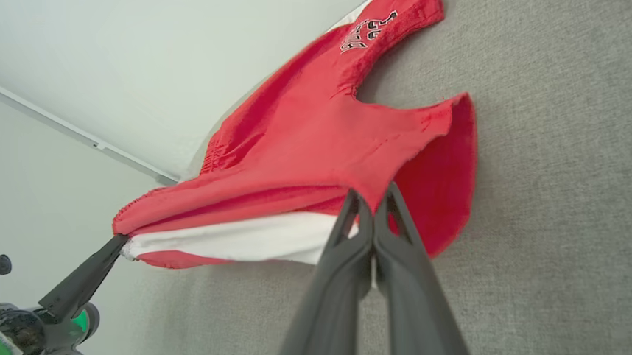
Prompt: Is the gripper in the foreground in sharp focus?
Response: No, the gripper at the bottom of the photo looks somewhat blurry.

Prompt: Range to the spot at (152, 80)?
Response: 32.9 in

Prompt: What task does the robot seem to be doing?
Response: Handling or folding a garment

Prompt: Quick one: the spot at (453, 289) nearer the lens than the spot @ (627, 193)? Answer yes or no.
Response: no

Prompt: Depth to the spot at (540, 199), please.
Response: 5.5 in

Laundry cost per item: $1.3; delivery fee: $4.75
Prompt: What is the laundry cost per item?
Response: $1.3 per item

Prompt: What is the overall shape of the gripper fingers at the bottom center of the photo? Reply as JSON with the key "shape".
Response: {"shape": "long and tapered"}

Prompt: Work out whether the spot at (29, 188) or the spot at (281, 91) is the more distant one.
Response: the spot at (29, 188)

